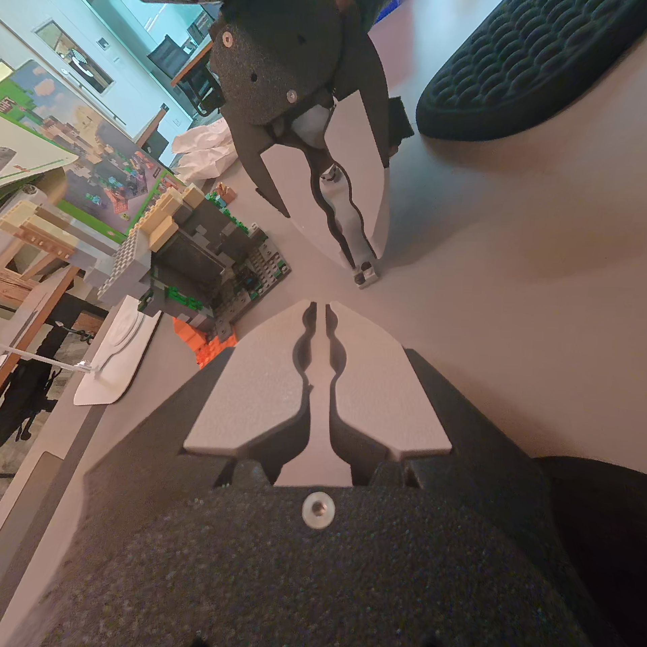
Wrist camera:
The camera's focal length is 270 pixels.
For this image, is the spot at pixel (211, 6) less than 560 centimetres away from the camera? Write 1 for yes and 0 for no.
1

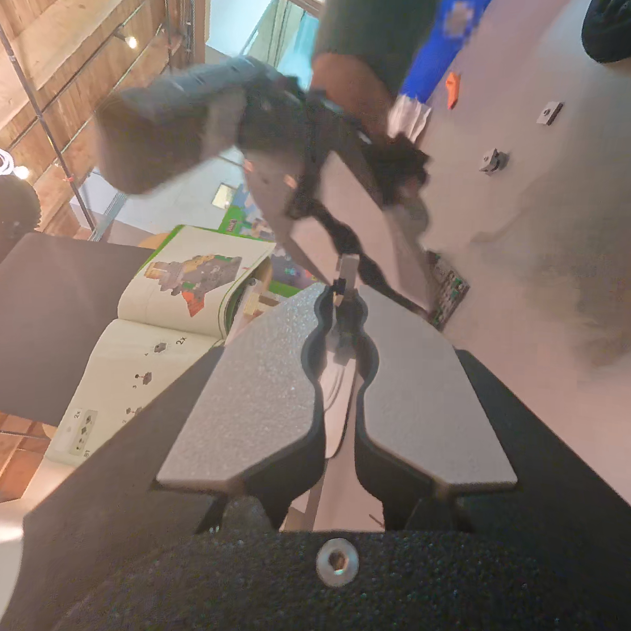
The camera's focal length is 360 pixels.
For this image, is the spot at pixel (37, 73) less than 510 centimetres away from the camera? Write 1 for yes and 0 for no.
1

